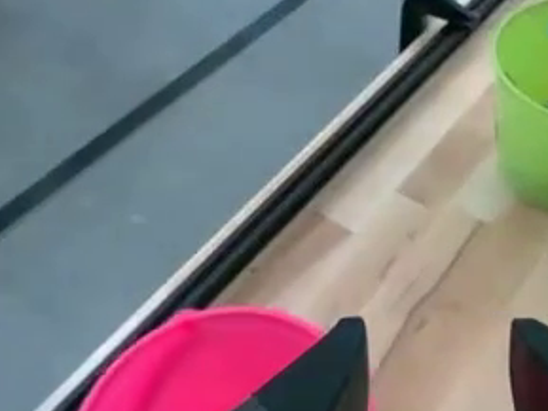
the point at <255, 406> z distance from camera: 0.07 metres
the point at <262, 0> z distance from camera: 2.18 metres
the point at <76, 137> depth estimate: 1.88 metres
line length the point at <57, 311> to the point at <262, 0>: 1.25 metres
